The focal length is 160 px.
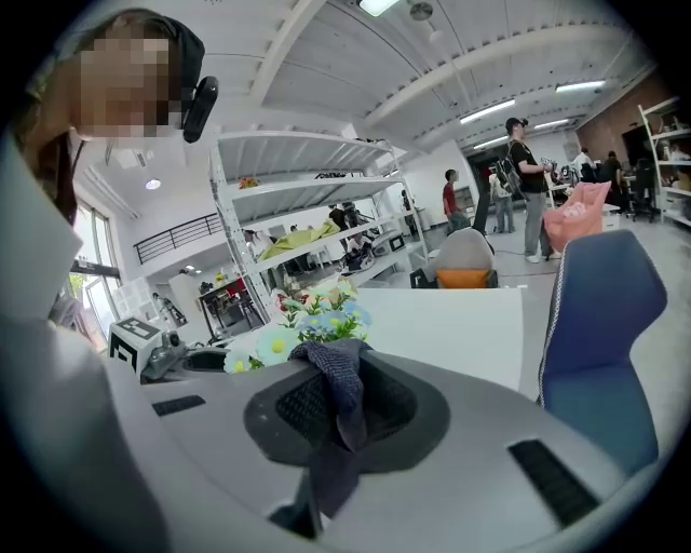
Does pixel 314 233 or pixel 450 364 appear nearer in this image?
pixel 450 364

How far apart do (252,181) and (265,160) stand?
1.265 ft

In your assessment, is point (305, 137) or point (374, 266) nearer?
point (305, 137)

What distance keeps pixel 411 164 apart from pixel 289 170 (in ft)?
16.370

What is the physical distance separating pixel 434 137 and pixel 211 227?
324.83 inches

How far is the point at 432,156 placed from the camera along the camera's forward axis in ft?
13.907

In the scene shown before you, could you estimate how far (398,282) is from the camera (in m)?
2.200

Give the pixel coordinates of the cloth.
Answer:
[344,380]

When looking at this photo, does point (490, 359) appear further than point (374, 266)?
No

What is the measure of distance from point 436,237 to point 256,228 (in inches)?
271.81

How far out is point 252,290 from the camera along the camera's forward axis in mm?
1268

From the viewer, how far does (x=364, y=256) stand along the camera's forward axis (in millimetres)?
1574

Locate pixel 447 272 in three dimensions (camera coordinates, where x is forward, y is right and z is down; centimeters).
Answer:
(96.2, 62.9, 0.1)

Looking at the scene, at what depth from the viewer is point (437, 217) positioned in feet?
16.324

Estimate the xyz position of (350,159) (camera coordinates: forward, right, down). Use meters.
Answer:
(1.744, 0.007, -1.370)

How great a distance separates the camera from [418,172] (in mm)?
4752

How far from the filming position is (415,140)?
3526 mm

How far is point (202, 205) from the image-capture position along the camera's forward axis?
16.293 ft
